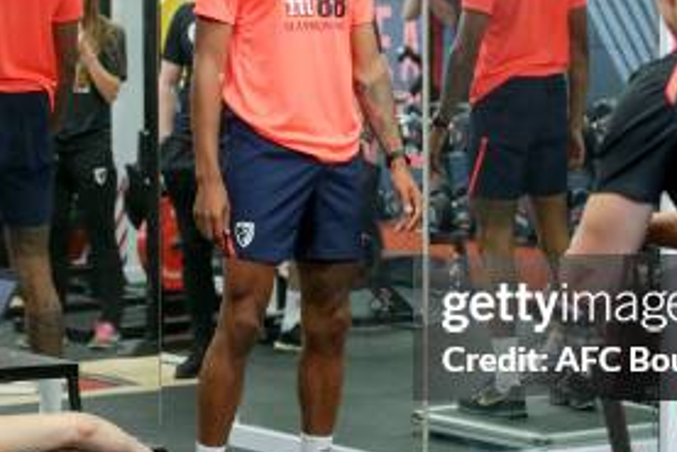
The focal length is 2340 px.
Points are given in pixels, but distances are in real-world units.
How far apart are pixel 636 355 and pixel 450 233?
8.26 ft

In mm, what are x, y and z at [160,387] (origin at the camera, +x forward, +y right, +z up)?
(6755, -515, -465)

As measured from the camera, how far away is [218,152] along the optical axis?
245 inches

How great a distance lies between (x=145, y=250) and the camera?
676cm

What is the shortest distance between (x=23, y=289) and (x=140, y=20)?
33.1 inches

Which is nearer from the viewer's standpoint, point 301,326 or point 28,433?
point 28,433

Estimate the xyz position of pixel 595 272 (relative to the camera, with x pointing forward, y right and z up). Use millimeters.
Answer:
(3699, 404, -73)

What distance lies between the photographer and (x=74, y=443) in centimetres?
458

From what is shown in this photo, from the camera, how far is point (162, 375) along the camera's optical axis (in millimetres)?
6769

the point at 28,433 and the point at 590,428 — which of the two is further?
the point at 590,428

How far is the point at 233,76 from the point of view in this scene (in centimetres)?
617

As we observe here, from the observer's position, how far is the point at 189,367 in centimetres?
685

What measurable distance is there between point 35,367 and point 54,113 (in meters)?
1.18

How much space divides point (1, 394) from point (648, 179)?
3.57 metres

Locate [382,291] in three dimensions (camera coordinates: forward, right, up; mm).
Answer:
(6947, 130, -195)

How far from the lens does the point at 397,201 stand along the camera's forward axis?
22.2ft

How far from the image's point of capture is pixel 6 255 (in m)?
6.64

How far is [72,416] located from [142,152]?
2238 mm

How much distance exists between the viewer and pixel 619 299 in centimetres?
399

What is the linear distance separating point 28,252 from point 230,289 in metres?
0.82
